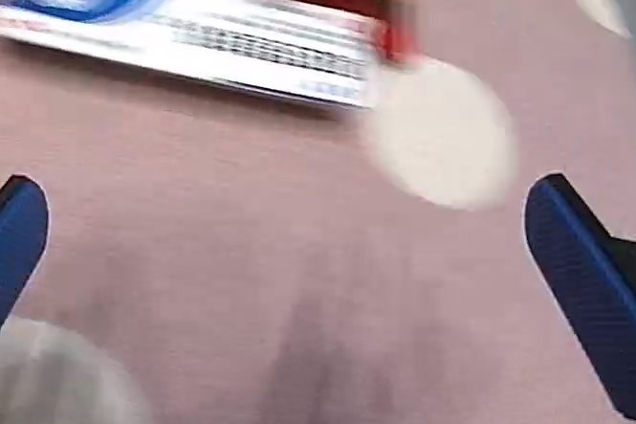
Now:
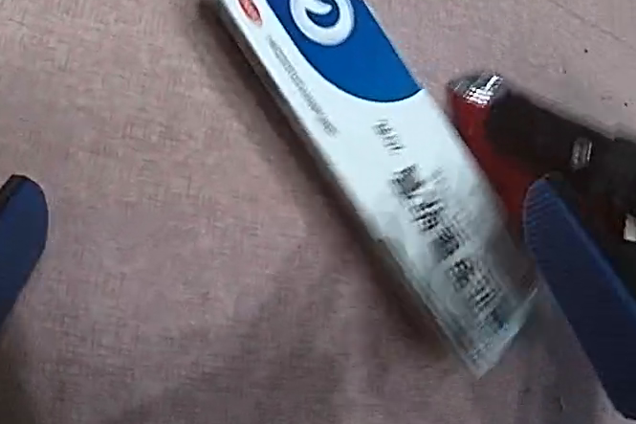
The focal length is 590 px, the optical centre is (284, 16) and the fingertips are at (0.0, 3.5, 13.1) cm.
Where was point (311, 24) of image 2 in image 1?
[72, 0]
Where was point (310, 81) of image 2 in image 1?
[93, 33]
